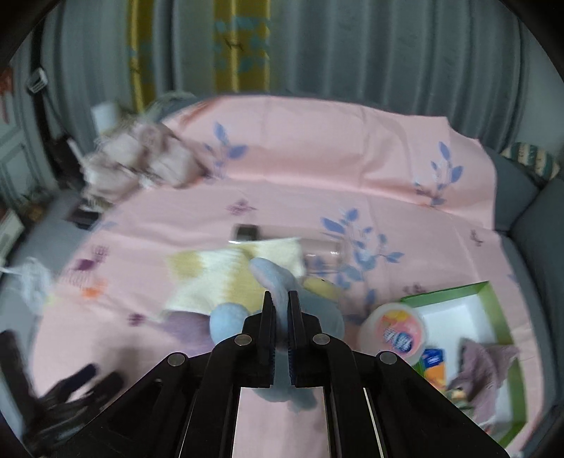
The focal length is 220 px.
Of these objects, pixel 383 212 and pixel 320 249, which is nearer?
pixel 320 249

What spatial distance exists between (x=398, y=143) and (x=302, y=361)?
558mm

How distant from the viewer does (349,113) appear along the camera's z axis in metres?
0.451

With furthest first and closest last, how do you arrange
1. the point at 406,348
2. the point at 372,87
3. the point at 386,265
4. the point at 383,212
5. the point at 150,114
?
the point at 372,87 > the point at 150,114 > the point at 383,212 > the point at 386,265 > the point at 406,348

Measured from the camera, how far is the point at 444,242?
375 mm

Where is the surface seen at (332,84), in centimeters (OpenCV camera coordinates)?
(21.5, -64.8, 71.5)

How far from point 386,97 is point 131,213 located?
102.7 centimetres

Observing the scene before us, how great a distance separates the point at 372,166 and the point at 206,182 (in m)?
0.414

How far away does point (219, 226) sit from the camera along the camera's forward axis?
39.6 centimetres

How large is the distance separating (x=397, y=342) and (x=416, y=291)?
19.2 centimetres

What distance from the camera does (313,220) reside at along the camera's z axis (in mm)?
412

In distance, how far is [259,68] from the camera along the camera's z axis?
706 mm

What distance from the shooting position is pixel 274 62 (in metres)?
0.682

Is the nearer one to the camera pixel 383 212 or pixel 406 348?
pixel 406 348

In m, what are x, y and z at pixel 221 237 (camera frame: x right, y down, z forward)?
(-0.103, -0.006, 0.376)

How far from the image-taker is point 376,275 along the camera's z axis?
1.059 feet

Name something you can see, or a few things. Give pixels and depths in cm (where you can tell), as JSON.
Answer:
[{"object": "blue plush toy", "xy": [279, 303], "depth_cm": 11.3}, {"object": "round tub", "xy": [395, 329], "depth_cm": 15.8}, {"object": "clear bottle", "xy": [317, 252]}, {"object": "mauve cloth", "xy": [483, 366]}]

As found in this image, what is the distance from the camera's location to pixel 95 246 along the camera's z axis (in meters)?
0.342
